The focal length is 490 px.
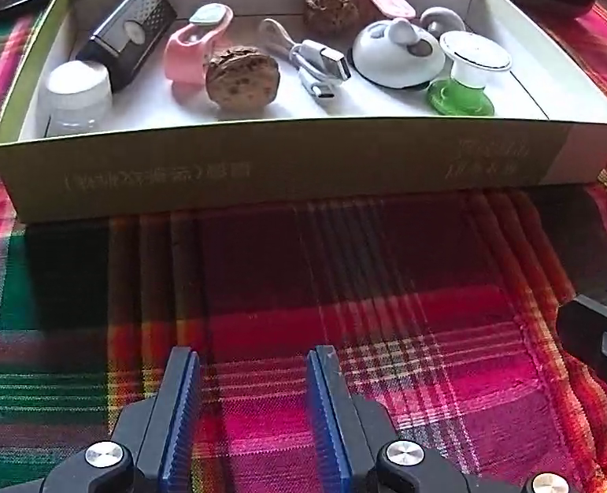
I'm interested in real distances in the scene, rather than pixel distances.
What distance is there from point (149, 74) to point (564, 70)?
19.9 cm

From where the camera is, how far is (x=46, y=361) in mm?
122

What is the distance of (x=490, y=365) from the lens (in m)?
0.138

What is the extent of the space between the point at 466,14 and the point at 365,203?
0.185 m

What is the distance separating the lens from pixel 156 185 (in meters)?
0.147

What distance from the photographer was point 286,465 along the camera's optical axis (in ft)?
0.375

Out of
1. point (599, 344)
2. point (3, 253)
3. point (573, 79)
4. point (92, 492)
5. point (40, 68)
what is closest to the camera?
point (92, 492)

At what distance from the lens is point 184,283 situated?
0.472 feet

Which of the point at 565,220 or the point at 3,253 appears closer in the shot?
the point at 3,253

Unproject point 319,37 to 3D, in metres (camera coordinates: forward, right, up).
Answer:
(0.237, 0.010, 0.109)

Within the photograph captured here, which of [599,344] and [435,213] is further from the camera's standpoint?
[435,213]

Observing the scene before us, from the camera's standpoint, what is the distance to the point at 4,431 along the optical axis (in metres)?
0.108

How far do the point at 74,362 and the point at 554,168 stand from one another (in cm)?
19.0

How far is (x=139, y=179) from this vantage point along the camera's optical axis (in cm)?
14.4

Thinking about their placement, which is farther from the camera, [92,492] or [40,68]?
[40,68]

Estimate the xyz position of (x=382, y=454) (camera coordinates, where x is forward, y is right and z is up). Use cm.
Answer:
(7.8, 1.4, -3.6)

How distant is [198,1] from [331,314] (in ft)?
0.619

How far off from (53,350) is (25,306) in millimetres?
19

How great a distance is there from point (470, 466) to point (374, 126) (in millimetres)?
103

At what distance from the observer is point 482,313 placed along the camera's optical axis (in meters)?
0.149

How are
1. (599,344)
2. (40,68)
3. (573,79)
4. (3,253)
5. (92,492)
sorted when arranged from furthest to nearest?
(573,79)
(40,68)
(3,253)
(599,344)
(92,492)

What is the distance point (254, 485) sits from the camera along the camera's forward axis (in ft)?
0.362

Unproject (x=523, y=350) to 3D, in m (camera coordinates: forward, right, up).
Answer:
(0.142, 0.071, -0.033)
